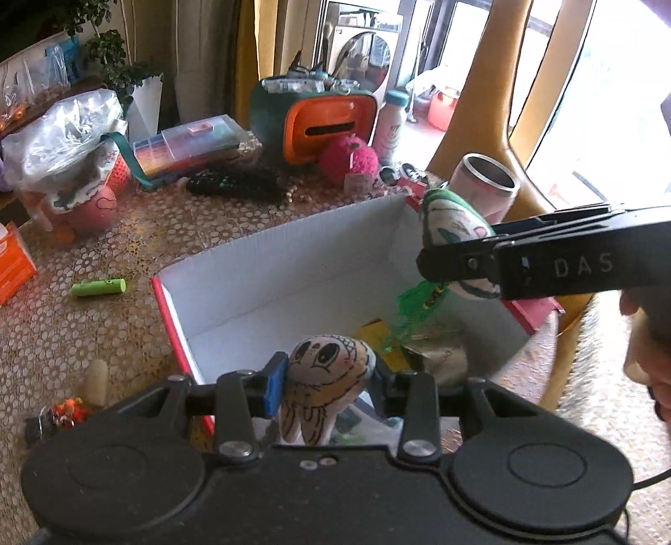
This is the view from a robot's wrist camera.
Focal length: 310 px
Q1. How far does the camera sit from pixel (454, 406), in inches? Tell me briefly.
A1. The z-distance from the camera to pixel (454, 406) is 3.6 inches.

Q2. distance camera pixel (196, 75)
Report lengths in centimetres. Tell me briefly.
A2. Pixel (196, 75) is at a depth of 121.9 centimetres.

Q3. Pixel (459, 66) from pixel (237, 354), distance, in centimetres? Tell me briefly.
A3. The direct distance between pixel (459, 66) and pixel (237, 354) works out to 287.2 centimetres.

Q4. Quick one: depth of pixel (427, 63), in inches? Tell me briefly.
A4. The depth of pixel (427, 63) is 81.0 inches.

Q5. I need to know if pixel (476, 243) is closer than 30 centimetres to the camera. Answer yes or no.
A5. yes

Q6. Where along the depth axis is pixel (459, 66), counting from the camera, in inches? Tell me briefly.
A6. From the lens, pixel (459, 66) is about 79.5 inches away.

